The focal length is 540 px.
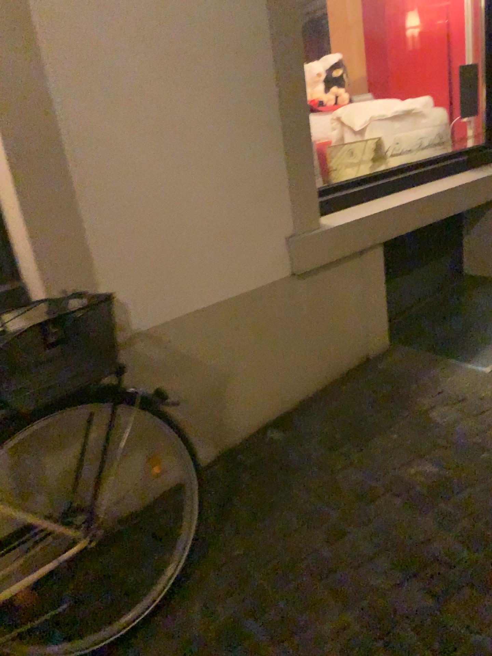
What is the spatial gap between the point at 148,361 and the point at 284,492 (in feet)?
2.16

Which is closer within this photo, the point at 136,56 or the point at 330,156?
the point at 136,56

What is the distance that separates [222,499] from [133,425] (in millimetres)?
415

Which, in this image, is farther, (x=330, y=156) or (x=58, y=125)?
(x=330, y=156)

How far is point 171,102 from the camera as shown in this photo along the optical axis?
5.71 feet

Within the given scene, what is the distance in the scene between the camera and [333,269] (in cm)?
238

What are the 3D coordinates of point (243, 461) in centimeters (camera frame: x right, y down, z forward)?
(-1, 54, 210)

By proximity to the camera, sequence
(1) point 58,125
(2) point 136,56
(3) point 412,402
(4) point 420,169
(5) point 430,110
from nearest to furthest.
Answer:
1. (1) point 58,125
2. (2) point 136,56
3. (3) point 412,402
4. (4) point 420,169
5. (5) point 430,110

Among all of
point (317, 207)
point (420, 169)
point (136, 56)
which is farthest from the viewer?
point (420, 169)

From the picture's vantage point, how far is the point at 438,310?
3.00 m

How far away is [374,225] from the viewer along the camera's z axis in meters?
2.46

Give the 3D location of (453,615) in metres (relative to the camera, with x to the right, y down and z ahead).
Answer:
(0.53, 0.75, 1.39)

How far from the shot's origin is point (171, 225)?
5.98 feet

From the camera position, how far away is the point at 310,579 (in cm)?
155

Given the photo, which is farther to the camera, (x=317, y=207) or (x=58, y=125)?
(x=317, y=207)

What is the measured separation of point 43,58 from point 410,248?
2.19 m

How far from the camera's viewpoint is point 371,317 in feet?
8.59

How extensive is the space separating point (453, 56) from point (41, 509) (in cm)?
343

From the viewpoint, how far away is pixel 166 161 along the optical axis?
1767 millimetres

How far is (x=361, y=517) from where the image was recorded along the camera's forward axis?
1.74 meters

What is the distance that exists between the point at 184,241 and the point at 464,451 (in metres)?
1.24

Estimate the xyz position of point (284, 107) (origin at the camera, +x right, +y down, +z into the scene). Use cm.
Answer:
(15, -80, 205)

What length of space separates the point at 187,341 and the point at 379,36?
3.09 meters
